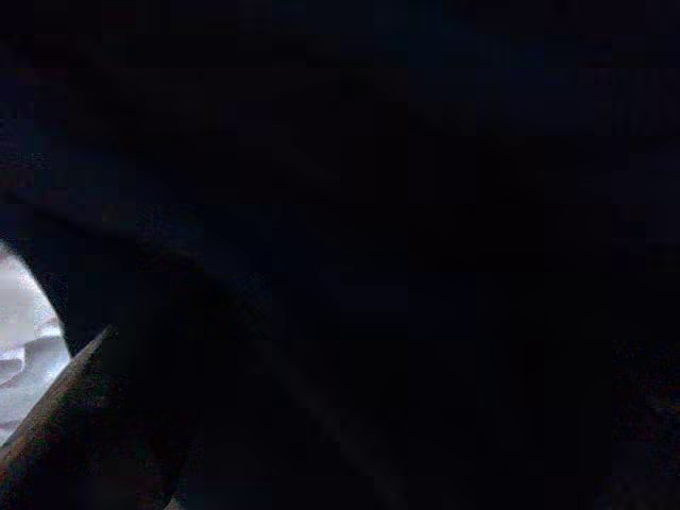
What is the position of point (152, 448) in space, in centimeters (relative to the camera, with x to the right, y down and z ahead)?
(-2.6, 2.7, 5.9)

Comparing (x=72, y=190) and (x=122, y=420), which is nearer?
(x=122, y=420)

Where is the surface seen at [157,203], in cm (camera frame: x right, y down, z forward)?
(-3.3, -0.9, 7.5)

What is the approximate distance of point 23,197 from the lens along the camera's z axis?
0.254ft

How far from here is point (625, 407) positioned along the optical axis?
0.208ft

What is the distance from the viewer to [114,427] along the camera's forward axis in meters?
0.05

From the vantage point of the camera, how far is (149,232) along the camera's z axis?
2.95 inches

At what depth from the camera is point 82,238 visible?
0.259 feet

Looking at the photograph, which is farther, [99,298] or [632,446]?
[99,298]

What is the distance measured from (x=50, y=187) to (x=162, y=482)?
54 mm

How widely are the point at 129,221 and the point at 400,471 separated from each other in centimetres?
6.3

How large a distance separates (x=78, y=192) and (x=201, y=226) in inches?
0.97

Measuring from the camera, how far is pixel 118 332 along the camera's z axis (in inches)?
2.41

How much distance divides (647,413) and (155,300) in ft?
0.24

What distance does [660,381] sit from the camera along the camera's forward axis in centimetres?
6.4

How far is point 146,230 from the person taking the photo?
0.07 meters

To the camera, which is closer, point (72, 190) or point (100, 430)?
point (100, 430)

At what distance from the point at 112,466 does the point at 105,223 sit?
43 mm

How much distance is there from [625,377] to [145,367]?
7.1 cm

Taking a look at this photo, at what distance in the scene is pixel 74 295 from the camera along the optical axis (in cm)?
8.4

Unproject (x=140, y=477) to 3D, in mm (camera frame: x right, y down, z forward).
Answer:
(-27, 30, 58)
